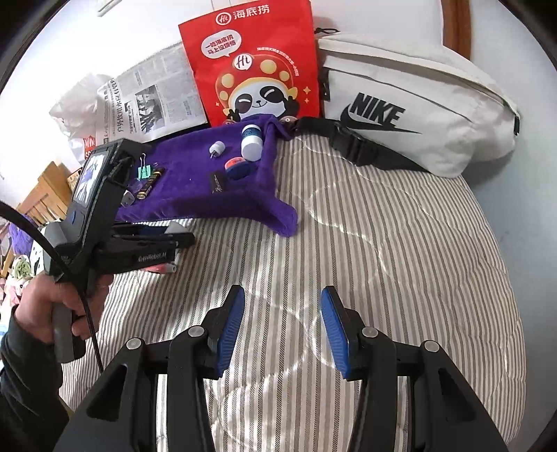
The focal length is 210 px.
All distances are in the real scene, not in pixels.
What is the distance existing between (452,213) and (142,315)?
0.416 meters

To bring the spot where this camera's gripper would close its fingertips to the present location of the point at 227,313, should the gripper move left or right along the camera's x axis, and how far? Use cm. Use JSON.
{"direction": "left", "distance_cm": 2.6}

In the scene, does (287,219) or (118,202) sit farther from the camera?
(287,219)

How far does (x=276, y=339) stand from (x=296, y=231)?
120 mm

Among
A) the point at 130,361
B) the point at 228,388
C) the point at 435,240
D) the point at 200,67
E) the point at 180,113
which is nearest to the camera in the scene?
the point at 130,361

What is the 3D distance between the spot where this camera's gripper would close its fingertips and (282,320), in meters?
0.069

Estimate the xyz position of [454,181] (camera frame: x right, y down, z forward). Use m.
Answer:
(0.281, -0.091, 0.259)

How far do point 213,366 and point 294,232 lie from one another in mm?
187

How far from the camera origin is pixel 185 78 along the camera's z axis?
29.9 centimetres

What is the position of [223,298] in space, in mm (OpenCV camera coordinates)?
(-61, 63, 207)

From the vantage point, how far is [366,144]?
26.9 centimetres

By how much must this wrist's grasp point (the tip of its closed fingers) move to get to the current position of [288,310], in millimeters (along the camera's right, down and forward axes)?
(4, 32, 61)

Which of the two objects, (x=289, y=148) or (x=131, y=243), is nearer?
(x=131, y=243)

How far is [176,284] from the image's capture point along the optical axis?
22.3 cm

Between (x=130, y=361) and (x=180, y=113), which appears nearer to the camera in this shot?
(x=130, y=361)

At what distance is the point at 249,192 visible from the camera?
236mm

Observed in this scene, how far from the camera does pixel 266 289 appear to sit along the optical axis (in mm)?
206

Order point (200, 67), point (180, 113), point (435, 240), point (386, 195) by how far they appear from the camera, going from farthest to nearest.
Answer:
point (180, 113)
point (200, 67)
point (386, 195)
point (435, 240)

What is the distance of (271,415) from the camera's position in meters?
0.134

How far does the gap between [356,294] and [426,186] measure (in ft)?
0.668

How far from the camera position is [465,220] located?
213 mm

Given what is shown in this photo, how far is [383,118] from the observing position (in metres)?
0.260

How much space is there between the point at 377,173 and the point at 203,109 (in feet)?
1.153

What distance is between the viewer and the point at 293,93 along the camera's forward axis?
12.69 inches

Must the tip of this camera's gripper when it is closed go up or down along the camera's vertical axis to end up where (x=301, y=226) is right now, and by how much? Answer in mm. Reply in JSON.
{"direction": "up", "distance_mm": 48}

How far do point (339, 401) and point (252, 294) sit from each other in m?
0.131

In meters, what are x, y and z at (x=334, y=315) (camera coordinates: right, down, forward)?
(0.023, 0.036, 0.090)
